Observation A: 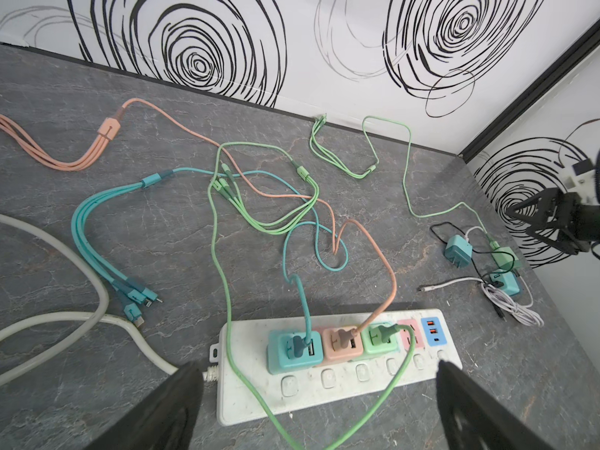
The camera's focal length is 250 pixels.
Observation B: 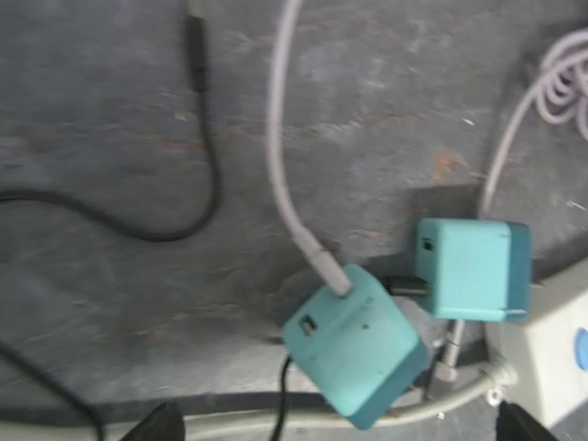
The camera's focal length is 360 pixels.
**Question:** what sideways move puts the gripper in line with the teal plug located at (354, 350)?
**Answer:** Right by 0.3 inches.

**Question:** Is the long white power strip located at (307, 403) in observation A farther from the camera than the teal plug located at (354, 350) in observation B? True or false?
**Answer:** True.

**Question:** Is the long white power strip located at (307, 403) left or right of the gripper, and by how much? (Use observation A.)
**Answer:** Left by 0.4 inches.

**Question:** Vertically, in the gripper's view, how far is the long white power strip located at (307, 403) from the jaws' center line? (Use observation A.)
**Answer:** Down by 6.2 inches.

